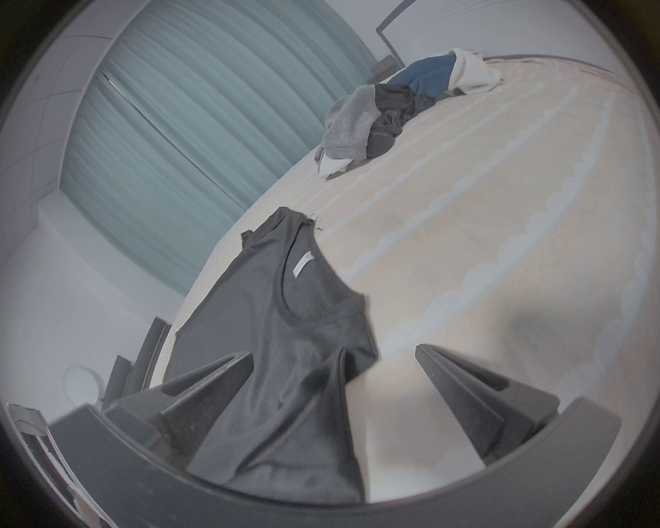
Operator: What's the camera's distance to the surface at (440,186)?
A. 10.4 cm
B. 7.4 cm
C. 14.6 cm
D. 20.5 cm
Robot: C
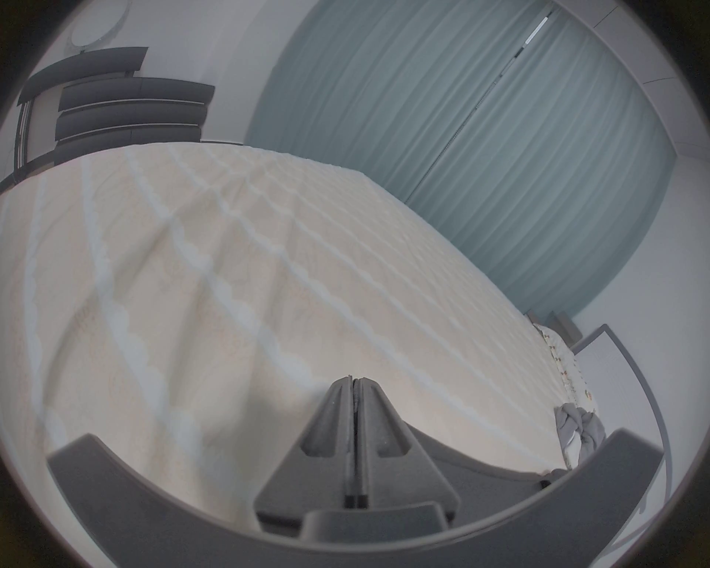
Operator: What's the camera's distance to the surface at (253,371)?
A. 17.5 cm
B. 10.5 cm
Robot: B
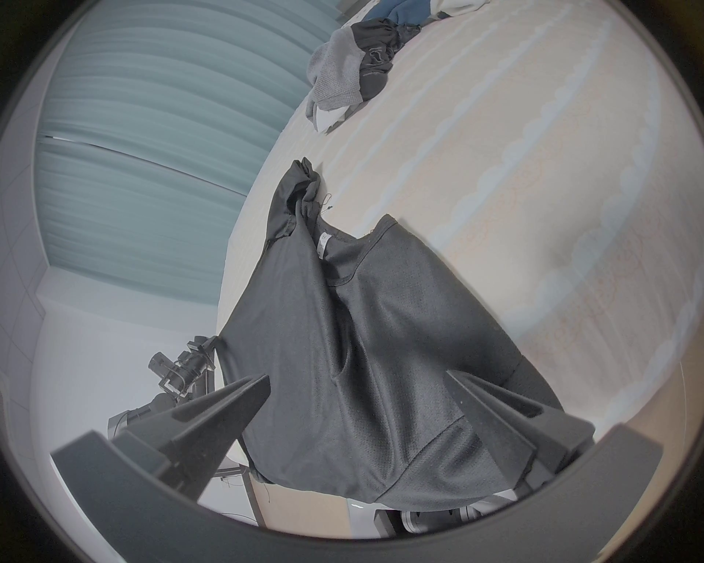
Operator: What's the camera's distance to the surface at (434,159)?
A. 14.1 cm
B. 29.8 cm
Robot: A
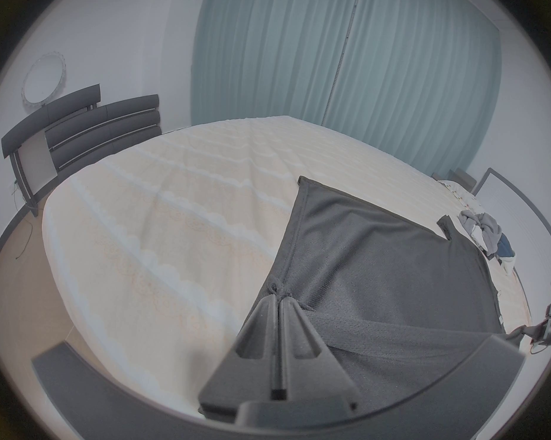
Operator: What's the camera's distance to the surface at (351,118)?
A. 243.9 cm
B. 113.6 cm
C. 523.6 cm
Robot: B
